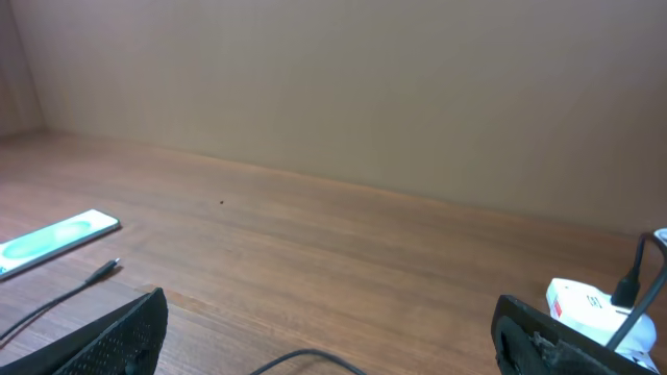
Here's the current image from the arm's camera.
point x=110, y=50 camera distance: 0.716 m
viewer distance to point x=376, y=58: 0.558 m
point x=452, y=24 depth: 0.505 m
